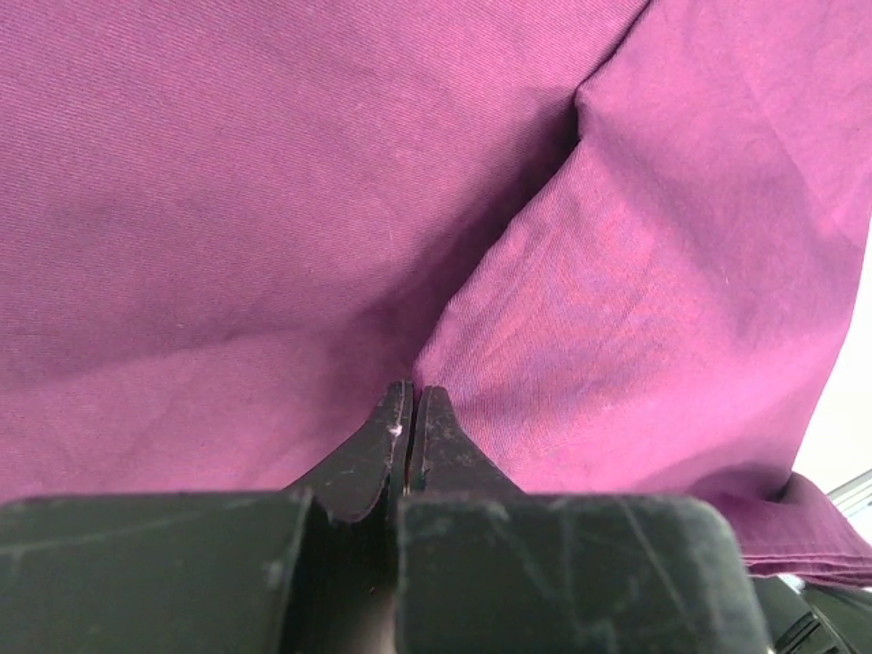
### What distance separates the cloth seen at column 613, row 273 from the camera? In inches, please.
approximately 6.7in

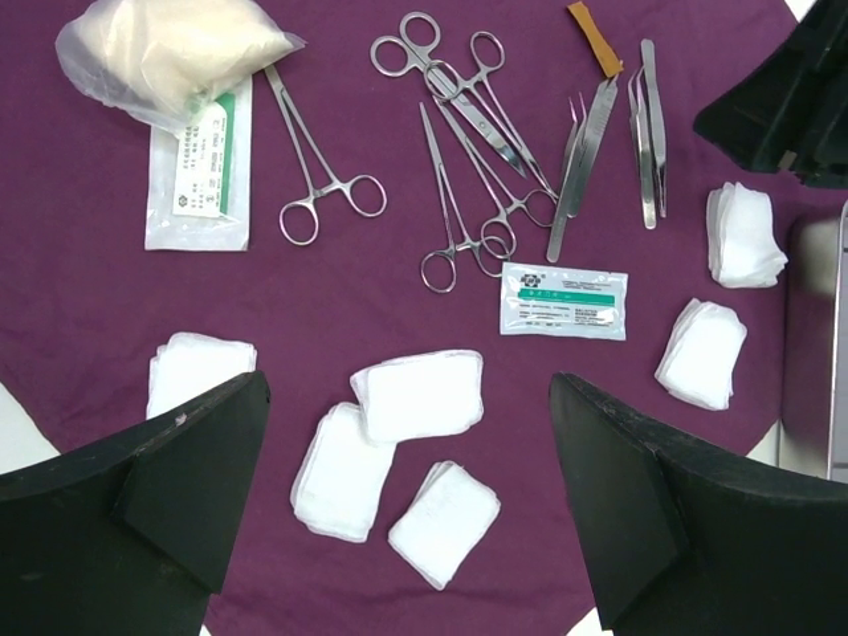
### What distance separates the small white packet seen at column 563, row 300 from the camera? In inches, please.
approximately 14.1in

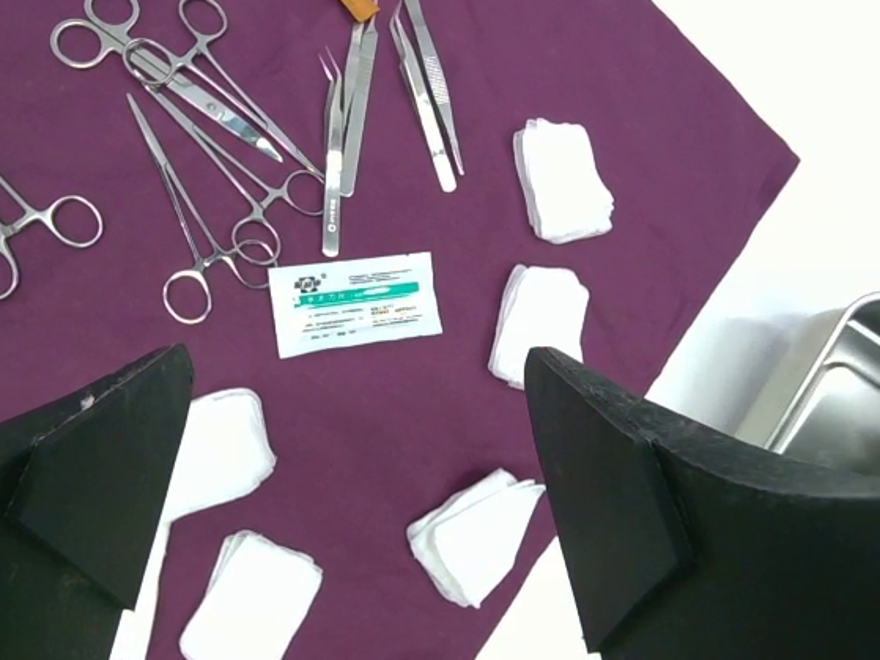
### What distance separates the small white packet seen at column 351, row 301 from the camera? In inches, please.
approximately 13.5in

